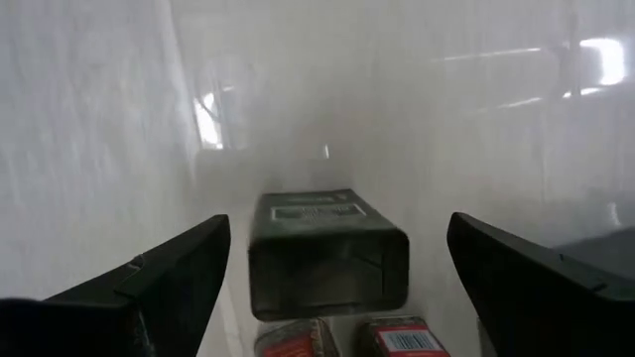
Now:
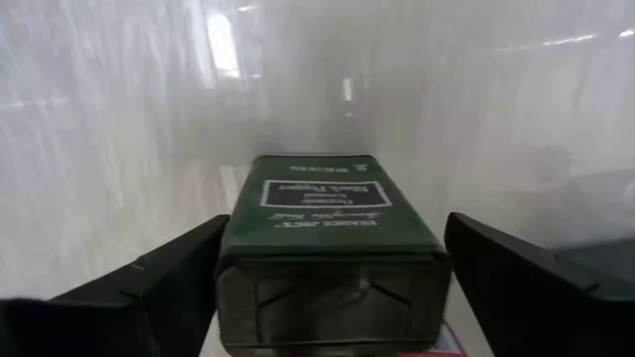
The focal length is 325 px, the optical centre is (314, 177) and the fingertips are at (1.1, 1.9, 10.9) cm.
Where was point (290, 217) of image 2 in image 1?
[293, 223]
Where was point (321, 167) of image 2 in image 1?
[312, 198]
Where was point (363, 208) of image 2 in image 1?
[346, 217]
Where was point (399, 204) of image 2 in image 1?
[372, 214]
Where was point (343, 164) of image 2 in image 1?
[328, 195]
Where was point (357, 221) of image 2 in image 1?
[342, 222]
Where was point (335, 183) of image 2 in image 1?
[324, 206]
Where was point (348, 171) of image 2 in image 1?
[333, 199]
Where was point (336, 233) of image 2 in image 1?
[327, 228]
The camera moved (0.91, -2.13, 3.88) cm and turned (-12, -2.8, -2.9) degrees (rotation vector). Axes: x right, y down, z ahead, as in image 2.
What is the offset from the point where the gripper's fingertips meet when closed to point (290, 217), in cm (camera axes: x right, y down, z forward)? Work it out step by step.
In image 1: (293, 223)
Lens distortion: small
With the camera's turn undone = (293, 223) rotated by (12, 2.8, 2.9) degrees = (308, 154)
Shift in y = 154 − 217 = -63 px
Pixels from centre = 154 − 177 = -23 px
Depth = (focal length × move down − pixels from centre × move ahead) / shift = (325 × (-2.13) − (-23) × 3.88) / (-63) = (-692.25 − (-89.24)) / (-63) = -603.01 / (-63) = 9.6 cm
Right of the camera = (x − centre x) × depth / focal length = (290 − 314) × 9.6 / 325 = -0.7 cm
Down from the camera = (y − centre y) × depth / focal length = (217 − 177) × 9.6 / 325 = 1.2 cm
Offset = (right, down, depth) − fingertips = (-0.7, 1.2, 9.6) − (1.1, 1.9, 10.9) = (-1.8, -0.7, -1.3) cm
Between the fingers? maybe
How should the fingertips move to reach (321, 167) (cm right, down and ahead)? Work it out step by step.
In image 1: (312, 198)
Lens distortion: small
With the camera's turn undone = (312, 198) rotated by (12, 2.8, 2.9) degrees = (329, 130)
Shift in y = 130 − 167 = -37 px
Pixels from centre = 130 − 177 = -47 px
Depth = (focal length × move down − pixels from centre × move ahead) / shift = (325 × (-2.13) − (-47) × 3.88) / (-37) = (-692.25 − (-182.36)) / (-37) = -509.89 / (-37) = 13.8 cm
Right of the camera = (x − centre x) × depth / focal length = (321 − 314) × 13.8 / 325 = 0.3 cm
Down from the camera = (y − centre y) × depth / focal length = (167 − 177) × 13.8 / 325 = -0.4 cm
Offset = (right, down, depth) − fingertips = (0.3, -0.4, 13.8) − (1.1, 1.9, 10.9) = (-0.8, -2.3, 2.9) cm
Between the fingers? no
